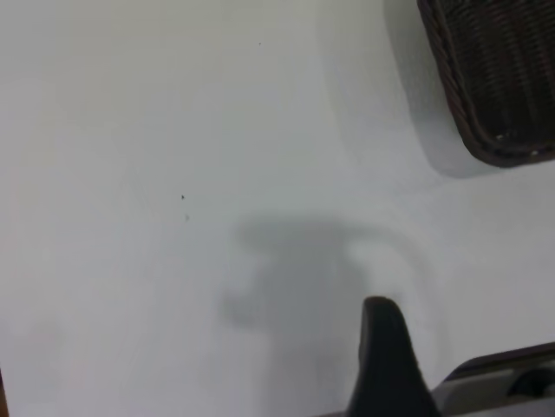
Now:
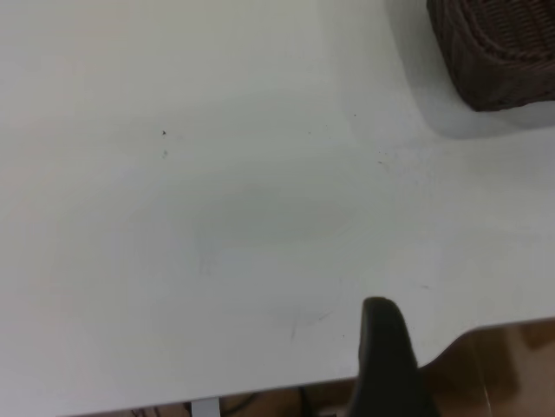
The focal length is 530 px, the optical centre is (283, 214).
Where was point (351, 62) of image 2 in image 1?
[354, 100]
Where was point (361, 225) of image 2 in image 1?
[372, 273]
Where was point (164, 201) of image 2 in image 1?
[195, 264]
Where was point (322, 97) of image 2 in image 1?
[327, 143]
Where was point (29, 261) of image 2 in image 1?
[93, 329]
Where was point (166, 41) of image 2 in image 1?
[169, 94]
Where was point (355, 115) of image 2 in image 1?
[360, 160]
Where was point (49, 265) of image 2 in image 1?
[111, 331]
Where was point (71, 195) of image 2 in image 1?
[114, 266]
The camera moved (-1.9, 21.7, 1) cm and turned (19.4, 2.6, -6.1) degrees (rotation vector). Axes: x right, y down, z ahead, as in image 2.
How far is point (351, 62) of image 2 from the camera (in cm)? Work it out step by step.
In image 1: (354, 100)
Lens distortion: small
Without the rotation = (354, 100) rotated by (-19.4, -2.6, 6.1) degrees = (331, 288)
Disparity in y = 288 - 62 = 226 px
Pixels from centre = 288 - 214 = 74 px
Depth = (focal length × move down - pixels from centre × move ahead) / disparity = (530 × 21.7 - 74 × 1) / 226 = (11501 - 74) / 226 = 11427 / 226 = 50.6 cm
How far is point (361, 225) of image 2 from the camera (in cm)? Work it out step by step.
In image 1: (372, 273)
Lens distortion: small
Without the rotation = (372, 273) rotated by (-19.4, -2.6, 6.1) degrees = (338, 477)
Disparity in y = 477 - 225 = 252 px
Pixels from centre = 477 - 214 = 263 px
Depth = (focal length × move down - pixels from centre × move ahead) / disparity = (530 × 21.7 - 263 × 1) / 252 = (11501 - 263) / 252 = 11238 / 252 = 44.6 cm
